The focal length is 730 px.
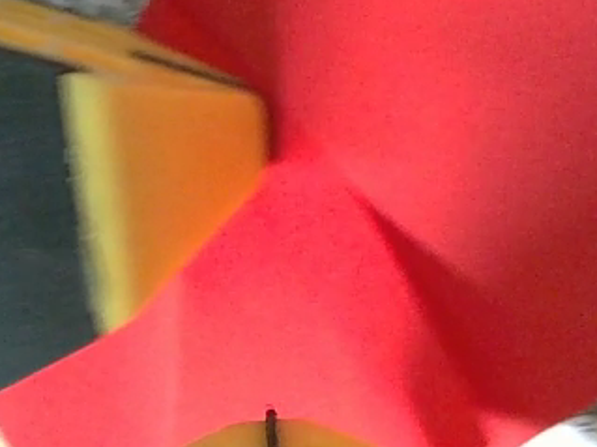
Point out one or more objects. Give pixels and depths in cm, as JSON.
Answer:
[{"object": "red sheet", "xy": [560, 8], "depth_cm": 8.9}]

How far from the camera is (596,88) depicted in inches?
3.49

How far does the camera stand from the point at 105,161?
89 mm

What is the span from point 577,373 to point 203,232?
54 millimetres

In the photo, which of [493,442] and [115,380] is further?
[115,380]

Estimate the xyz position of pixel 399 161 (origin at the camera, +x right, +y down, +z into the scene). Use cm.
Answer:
(1.5, -0.9, 10.7)

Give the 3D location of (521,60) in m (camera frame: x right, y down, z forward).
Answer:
(0.028, -0.021, 0.093)

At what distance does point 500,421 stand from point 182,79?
0.066 meters

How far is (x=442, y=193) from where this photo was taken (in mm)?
104

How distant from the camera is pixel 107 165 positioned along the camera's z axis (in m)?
0.089

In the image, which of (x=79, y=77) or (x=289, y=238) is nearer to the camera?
(x=79, y=77)

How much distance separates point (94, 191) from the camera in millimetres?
90

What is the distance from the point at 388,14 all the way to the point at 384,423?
6.4cm

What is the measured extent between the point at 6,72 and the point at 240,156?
4.0 centimetres

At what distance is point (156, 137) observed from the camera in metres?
0.095

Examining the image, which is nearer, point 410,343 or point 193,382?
point 410,343

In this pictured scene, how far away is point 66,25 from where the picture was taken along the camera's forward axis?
0.114 meters

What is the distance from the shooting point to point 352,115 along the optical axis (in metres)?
0.110
